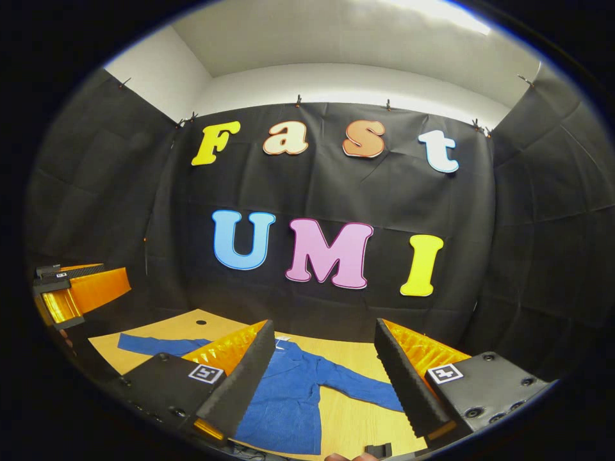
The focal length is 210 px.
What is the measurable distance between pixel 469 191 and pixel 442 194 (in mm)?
159

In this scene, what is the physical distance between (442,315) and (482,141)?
1067 millimetres

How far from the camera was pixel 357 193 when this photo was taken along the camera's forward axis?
84.5 cm

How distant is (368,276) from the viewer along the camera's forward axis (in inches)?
31.89

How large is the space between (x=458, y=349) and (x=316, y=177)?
1203 millimetres

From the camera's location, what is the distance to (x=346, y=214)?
2.774ft

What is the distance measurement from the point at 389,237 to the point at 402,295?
0.292 m

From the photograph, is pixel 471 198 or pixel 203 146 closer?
pixel 471 198

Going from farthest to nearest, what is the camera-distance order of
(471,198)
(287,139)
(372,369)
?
(287,139)
(471,198)
(372,369)

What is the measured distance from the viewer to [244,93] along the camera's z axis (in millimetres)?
1126

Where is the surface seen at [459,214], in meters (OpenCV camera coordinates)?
(0.671, -0.089, 0.735)

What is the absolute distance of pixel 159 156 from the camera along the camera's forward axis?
0.883 meters

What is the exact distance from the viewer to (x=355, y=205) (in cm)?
84.2

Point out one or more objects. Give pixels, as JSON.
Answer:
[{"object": "wooden table", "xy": [351, 416]}, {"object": "garment", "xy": [293, 396]}]

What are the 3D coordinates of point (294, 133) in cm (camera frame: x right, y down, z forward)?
(-7.5, -56.1, 94.4)

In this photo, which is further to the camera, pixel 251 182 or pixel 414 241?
pixel 251 182

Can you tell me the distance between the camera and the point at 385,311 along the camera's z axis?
31.06 inches

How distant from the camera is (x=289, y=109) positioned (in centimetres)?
97.3
